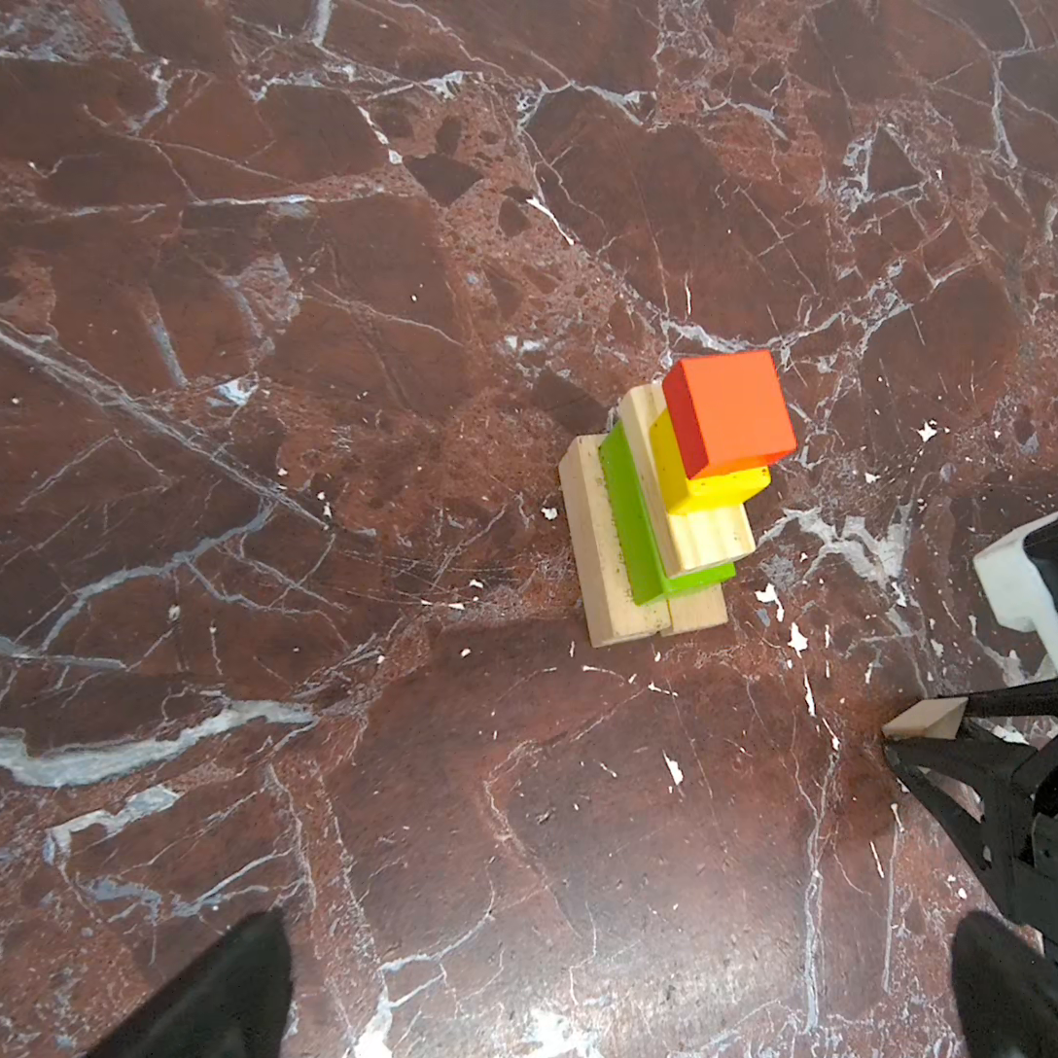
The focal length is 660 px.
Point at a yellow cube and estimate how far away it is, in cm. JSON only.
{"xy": [712, 492], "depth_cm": 20.1}
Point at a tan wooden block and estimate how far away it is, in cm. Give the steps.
Position in the image: (621, 621)
Opposite edges: (587, 435), (633, 639)
Apparent span = sqrt((633 - 587)**2 + (639 - 435)**2) = 209 px
Actual span ~ 7.7 cm
Distance from the camera = focal length * actual span / apparent span = 660 * 7.7 / 209 = 24.3 cm
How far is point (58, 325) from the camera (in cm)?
23.0
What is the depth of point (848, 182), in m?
0.376
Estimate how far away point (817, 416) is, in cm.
33.6
